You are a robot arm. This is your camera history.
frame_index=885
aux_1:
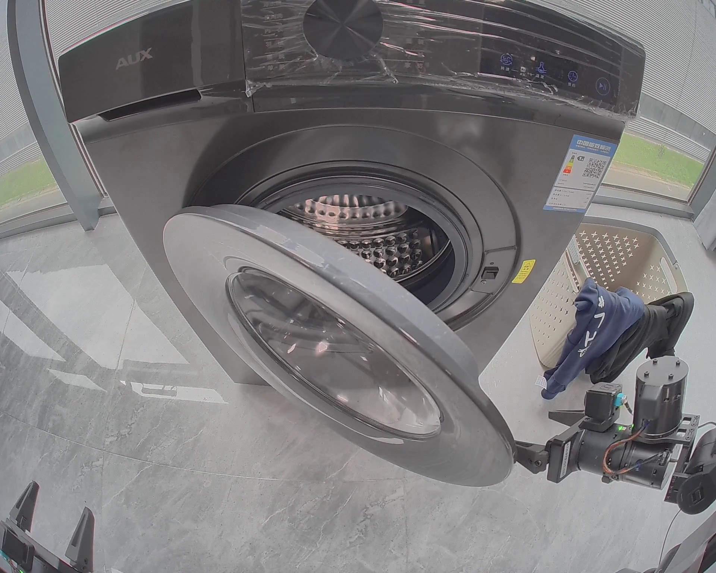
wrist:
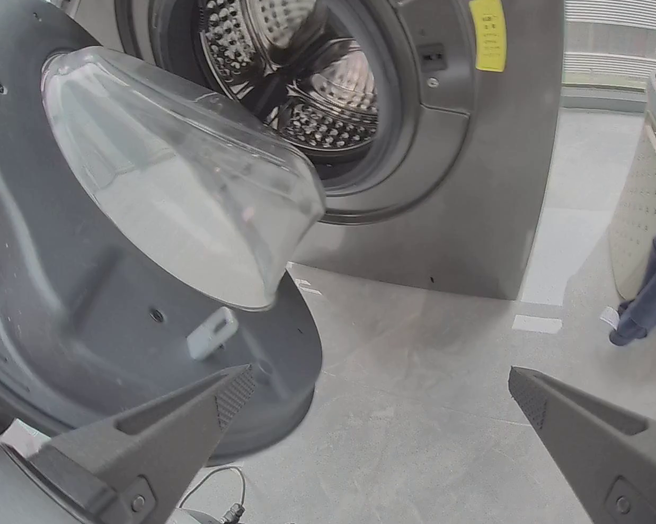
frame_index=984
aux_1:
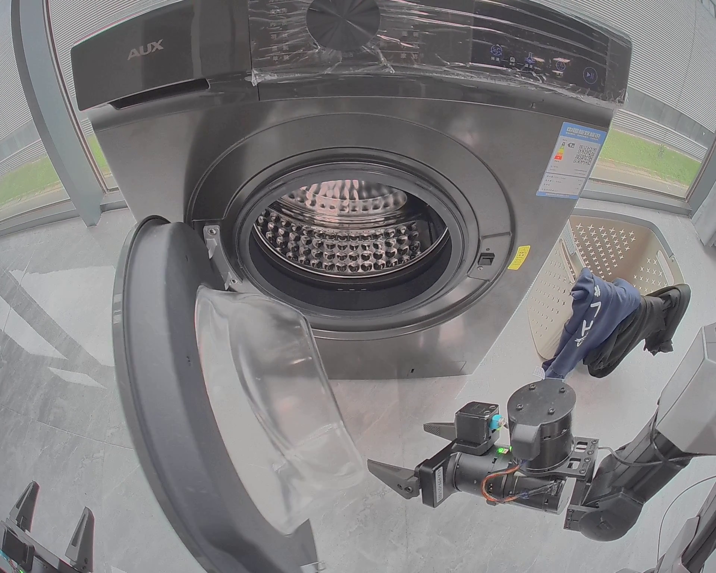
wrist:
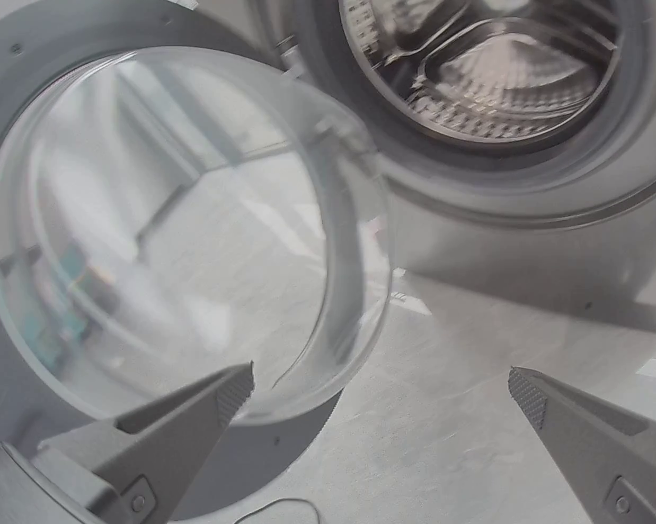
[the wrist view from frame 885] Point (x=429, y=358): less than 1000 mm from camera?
yes
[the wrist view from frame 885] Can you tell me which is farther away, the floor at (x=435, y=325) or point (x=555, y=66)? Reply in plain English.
The floor at (x=435, y=325) is the more distant one.
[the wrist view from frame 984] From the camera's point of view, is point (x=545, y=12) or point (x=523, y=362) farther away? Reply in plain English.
My answer is point (x=523, y=362).
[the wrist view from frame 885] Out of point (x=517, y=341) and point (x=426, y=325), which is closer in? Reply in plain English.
Point (x=517, y=341) sits closer.
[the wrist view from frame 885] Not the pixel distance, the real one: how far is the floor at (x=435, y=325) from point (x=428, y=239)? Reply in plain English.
I'd say 220 mm.
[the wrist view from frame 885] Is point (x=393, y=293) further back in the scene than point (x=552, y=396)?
yes
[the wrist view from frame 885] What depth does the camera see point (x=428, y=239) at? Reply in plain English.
About 387 mm.
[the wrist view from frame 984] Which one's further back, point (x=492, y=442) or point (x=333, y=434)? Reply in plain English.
I think point (x=333, y=434).
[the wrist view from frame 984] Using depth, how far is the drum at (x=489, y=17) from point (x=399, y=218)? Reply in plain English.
Straight line: 382 mm.
